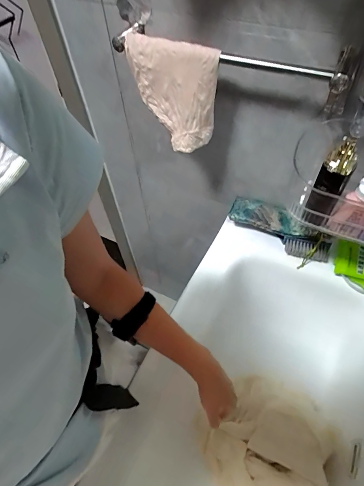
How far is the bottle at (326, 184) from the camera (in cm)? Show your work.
Opposite edges: (355, 137), (308, 222)
Actual span ≈ 14.5 cm
Span in the image = √((355 - 308)² + (222 - 137)²) = 97 px
Focal length ≈ 300 px
Distance = focal length × actual span / span in the image = 300 × 14.5 / 97 = 44.8 cm
